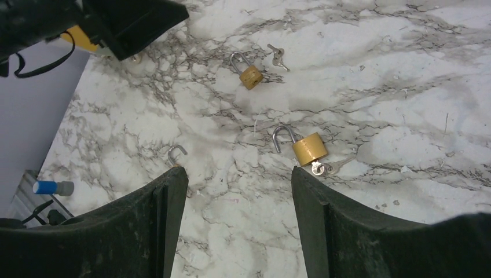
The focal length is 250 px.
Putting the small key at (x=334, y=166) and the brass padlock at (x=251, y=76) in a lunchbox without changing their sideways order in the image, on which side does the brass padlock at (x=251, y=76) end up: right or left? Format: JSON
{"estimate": "left"}
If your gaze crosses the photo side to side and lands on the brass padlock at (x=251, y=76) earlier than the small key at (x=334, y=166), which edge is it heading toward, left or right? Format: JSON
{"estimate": "right"}
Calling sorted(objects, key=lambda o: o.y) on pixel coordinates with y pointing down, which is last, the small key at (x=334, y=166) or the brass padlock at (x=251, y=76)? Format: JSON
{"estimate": "the small key"}
